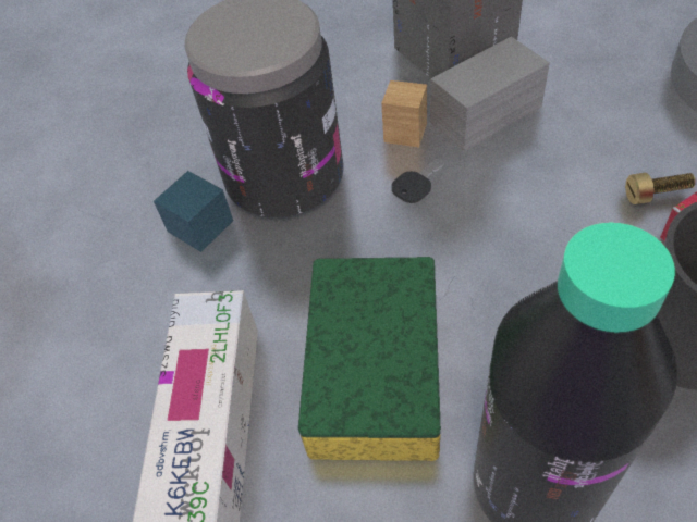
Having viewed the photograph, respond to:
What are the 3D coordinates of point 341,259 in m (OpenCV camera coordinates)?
(-0.004, -0.001, 0.390)

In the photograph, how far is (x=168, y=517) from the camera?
0.305 meters

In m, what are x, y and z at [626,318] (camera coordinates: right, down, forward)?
(0.077, 0.016, 0.194)

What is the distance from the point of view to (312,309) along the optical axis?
0.372 meters

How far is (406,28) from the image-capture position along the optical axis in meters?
0.524

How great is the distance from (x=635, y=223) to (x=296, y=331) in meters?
0.219

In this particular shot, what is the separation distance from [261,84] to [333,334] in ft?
0.453

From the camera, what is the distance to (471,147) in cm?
48.3

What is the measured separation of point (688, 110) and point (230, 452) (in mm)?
386

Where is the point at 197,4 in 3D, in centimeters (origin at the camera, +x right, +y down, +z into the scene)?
(-13.3, -22.7, 61.7)

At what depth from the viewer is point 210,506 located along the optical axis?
306mm

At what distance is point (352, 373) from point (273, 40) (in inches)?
7.24

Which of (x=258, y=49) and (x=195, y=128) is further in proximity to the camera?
(x=195, y=128)

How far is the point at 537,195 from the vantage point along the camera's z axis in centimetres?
45.3

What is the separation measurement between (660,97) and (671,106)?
11 millimetres

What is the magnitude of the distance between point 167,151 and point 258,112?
0.150m

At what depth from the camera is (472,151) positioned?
1.578ft

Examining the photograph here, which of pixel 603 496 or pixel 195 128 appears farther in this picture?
pixel 195 128

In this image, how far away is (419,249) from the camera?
1.425 ft

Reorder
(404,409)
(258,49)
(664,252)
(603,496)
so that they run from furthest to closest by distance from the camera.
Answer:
(258,49), (404,409), (603,496), (664,252)

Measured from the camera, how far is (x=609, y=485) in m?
0.267

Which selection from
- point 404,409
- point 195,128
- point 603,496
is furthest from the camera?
point 195,128

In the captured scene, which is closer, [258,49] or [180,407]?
[180,407]
